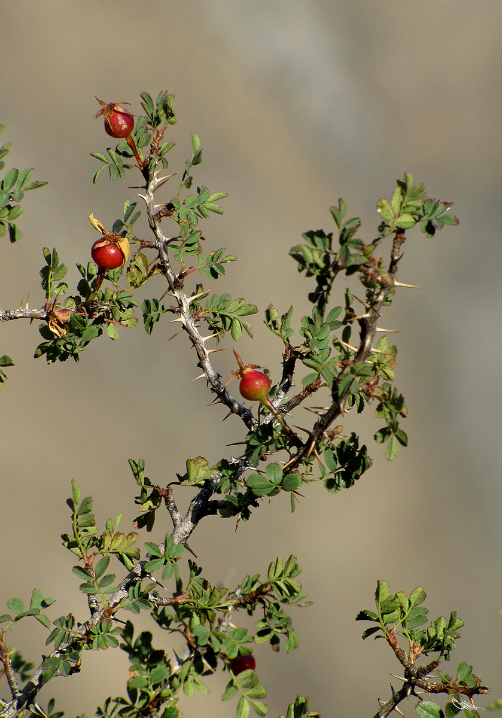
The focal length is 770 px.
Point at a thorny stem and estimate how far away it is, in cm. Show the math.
Position in the image: (359, 355)
Endpoints: (293, 469), (402, 232)
Size in pixels = √((402 - 293)² + (469 - 232)²) = 261 px
Real size ≈ 7.7 cm
Distance = focal length × real size / size in pixels = 770 × 7.7 / 261 = 22.7 cm
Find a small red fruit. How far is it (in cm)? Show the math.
Position in the image: (256, 388)
Endpoints: (233, 349), (291, 435)
Size in pixels = √((291 - 233)² + (435 - 349)²) = 104 px
Real size ≈ 3.4 cm
Distance = focal length × real size / size in pixels = 770 × 3.4 / 104 = 25.2 cm
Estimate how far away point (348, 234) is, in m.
0.208
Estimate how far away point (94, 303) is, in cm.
28.3
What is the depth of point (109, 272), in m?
0.278
